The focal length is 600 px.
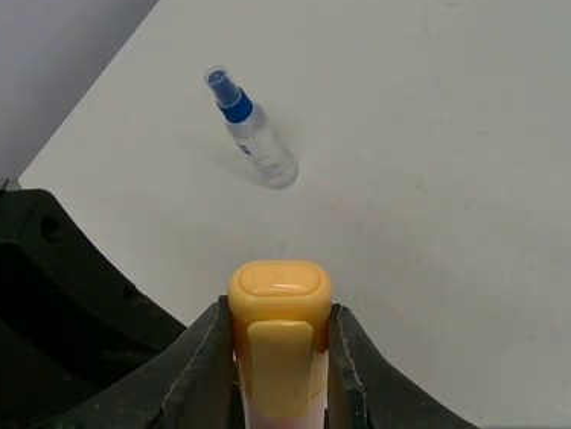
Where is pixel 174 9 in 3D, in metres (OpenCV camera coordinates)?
(-0.119, -0.220, 0.662)

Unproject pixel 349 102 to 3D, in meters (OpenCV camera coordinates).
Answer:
(0.056, -0.096, 0.523)

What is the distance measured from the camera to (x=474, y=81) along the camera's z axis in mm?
489

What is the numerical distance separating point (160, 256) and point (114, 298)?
354 mm

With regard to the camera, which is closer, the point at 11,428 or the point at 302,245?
the point at 11,428

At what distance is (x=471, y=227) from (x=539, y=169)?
6.7 cm

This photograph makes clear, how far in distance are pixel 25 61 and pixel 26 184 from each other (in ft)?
0.464

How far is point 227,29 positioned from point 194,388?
1.865 ft

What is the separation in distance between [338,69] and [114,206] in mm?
241

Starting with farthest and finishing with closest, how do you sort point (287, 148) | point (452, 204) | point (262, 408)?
1. point (287, 148)
2. point (452, 204)
3. point (262, 408)

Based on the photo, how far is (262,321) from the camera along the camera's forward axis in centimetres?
13.1

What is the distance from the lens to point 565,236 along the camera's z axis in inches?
15.97

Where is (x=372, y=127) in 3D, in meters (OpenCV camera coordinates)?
(0.073, -0.073, 0.503)

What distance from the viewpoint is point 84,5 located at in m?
0.692

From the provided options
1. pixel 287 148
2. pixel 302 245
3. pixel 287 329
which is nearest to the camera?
pixel 287 329

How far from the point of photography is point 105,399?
0.088 m

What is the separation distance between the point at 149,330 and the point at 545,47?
429 millimetres

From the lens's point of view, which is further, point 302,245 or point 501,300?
point 302,245

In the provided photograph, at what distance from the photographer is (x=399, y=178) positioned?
47.2cm

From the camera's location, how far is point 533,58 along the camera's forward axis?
0.479 metres

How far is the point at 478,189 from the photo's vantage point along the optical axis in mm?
444

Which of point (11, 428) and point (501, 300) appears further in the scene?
point (501, 300)

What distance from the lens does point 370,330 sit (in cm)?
42.4
